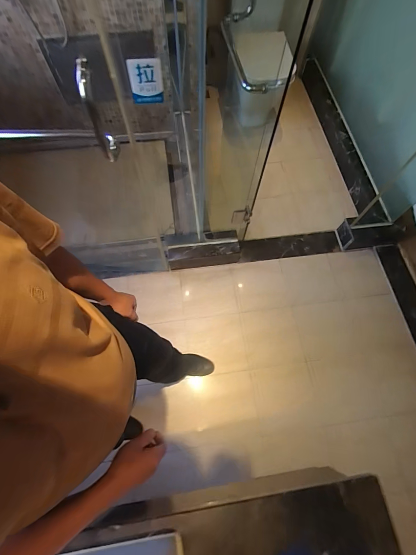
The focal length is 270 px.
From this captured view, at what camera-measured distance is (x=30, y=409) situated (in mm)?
247

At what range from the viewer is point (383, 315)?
150.7 centimetres

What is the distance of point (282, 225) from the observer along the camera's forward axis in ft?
5.477

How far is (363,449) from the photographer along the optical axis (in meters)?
1.278

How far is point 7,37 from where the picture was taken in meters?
1.416

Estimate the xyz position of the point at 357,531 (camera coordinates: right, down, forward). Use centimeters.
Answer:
(33.6, 57.1, 61.8)

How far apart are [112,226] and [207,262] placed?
2.588 feet

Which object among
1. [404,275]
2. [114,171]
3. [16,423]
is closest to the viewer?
[16,423]

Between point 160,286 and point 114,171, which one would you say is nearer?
point 160,286

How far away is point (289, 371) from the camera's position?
54.05 inches

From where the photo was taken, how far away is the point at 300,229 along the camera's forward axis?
167.3 centimetres

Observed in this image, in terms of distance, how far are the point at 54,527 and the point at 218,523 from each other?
374 mm

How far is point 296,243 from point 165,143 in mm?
1193

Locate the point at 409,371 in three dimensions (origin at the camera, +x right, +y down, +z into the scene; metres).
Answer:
(1.039, 0.484, 1.415)

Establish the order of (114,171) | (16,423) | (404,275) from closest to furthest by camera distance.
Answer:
(16,423), (404,275), (114,171)

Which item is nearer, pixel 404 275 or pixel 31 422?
pixel 31 422

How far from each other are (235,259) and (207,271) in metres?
0.178

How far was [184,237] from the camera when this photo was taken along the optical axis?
1522mm

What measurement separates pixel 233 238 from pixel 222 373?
0.710 meters

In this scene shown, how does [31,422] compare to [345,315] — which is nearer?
[31,422]

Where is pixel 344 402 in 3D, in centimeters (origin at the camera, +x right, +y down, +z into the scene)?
(66.0, 60.3, 133.0)

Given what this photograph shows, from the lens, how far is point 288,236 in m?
1.657

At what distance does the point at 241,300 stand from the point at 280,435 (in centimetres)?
66.0
